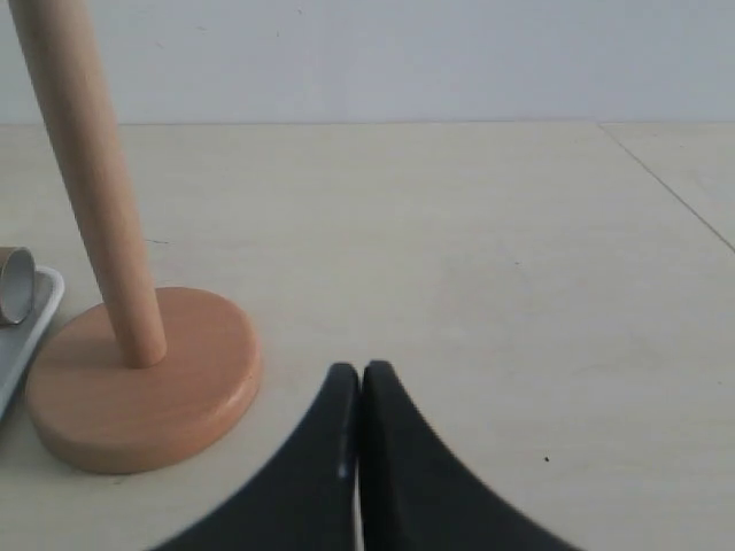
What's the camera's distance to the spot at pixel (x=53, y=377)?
31.4 cm from the camera.
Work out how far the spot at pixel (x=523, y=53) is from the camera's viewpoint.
Estimated at 63.4 cm.
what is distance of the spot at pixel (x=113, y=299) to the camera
That's 28.6 cm.
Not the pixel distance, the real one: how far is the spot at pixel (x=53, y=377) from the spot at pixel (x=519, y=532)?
Estimated: 31.6 cm.
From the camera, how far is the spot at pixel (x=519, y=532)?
It's 6.2 cm away.
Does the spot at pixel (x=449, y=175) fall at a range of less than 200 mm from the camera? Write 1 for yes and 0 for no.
0
